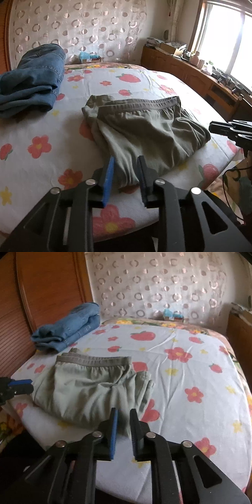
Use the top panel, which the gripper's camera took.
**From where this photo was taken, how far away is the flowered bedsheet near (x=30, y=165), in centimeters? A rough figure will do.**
Around 12 centimeters

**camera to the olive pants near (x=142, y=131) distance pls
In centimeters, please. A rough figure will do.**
Around 16 centimeters

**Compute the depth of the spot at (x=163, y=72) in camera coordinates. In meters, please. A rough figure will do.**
Around 1.70 meters

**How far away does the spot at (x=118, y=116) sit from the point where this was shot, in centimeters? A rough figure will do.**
Around 17 centimeters

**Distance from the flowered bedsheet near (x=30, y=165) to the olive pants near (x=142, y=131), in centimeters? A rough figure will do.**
Around 17 centimeters

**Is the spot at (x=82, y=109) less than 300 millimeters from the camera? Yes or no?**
Yes

